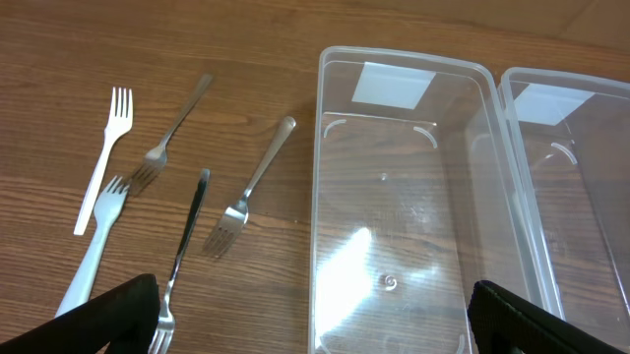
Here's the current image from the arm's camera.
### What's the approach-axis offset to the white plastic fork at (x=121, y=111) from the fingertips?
About 0.300 m along the axis.

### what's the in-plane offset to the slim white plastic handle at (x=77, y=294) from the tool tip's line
Needs 0.218 m to the left and 0.151 m down to point at the slim white plastic handle at (x=77, y=294).

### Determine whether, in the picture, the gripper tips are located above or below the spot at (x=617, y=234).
The gripper tips appear below the spot at (x=617, y=234) in the picture.

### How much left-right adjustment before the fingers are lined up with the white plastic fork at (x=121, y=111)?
About 0.231 m to the left, I think.

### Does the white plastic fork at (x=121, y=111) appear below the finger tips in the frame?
No.

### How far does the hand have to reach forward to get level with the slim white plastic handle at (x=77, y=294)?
About 0.141 m, forward only.

